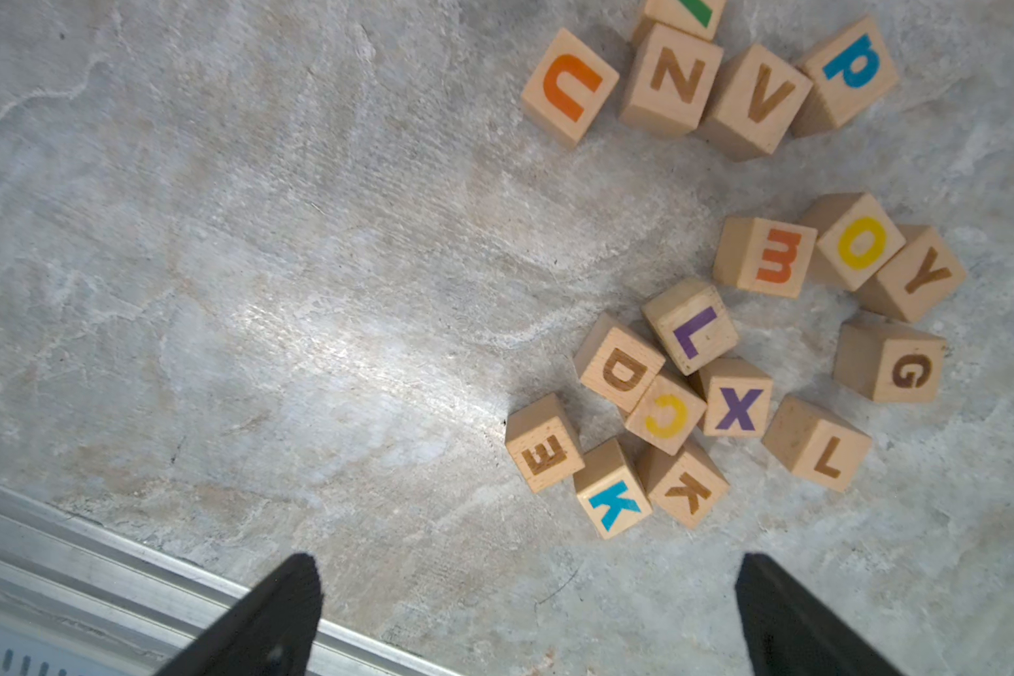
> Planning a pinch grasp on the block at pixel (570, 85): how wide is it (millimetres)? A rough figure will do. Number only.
30
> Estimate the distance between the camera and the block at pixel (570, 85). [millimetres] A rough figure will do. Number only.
177
